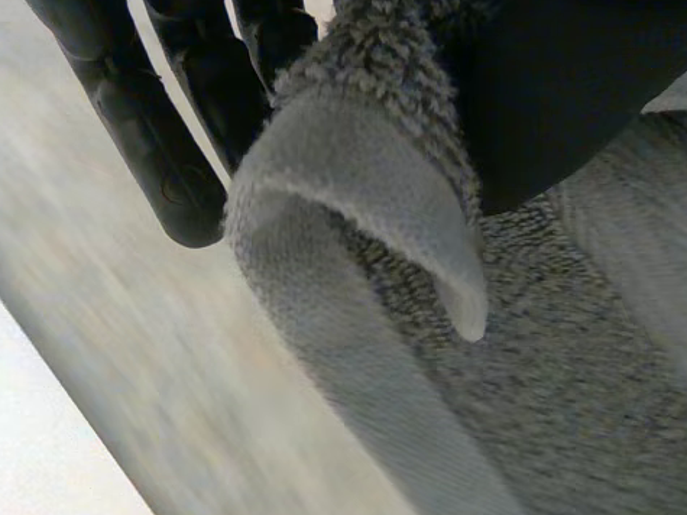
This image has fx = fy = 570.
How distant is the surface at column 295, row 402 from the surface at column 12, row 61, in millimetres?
472 mm.
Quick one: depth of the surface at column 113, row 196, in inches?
23.1 in.
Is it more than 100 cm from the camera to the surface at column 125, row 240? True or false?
False.
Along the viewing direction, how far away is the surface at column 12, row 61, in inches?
23.6 in.
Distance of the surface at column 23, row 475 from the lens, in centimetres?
52.6 cm.
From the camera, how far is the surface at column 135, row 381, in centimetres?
58.0 cm.
